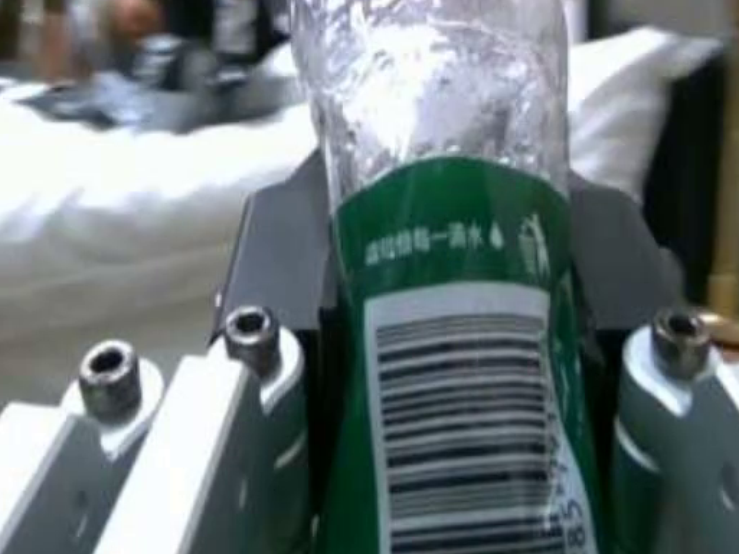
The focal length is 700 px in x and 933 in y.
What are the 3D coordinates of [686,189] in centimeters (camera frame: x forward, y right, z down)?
(107.3, 48.8, -10.2)

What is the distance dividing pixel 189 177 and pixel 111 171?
6.8cm

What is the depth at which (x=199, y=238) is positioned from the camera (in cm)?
65.5

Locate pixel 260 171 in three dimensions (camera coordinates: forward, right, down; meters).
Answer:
(0.700, -0.110, -0.079)

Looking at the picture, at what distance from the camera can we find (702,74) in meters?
1.043

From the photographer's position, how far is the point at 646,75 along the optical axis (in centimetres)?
104.7

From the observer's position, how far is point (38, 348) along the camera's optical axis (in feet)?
2.018

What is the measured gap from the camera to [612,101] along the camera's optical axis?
3.411 ft

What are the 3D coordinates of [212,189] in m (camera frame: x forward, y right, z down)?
(0.660, -0.148, -0.062)

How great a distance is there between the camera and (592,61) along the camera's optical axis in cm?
108.6

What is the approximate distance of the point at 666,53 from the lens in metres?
1.052

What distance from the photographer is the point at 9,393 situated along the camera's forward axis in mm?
617

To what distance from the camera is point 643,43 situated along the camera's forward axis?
1066 millimetres
